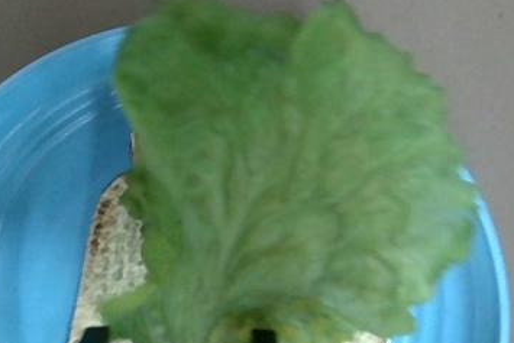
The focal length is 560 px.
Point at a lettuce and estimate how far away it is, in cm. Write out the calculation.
Pixel: (297, 193)
Edge pixels: (144, 247), (455, 262)
Size in pixels = sqrt((455 - 144)^2 + (262 - 247)^2) = 311 px
Real size ≈ 8.7 cm
Depth = focal length * real size / size in pixels = 560 * 8.7 / 311 = 15.7 cm
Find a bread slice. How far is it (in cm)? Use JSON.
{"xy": [115, 271], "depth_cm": 17.8}
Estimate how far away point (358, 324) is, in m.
0.15
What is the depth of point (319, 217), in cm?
14.6
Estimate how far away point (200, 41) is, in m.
0.16
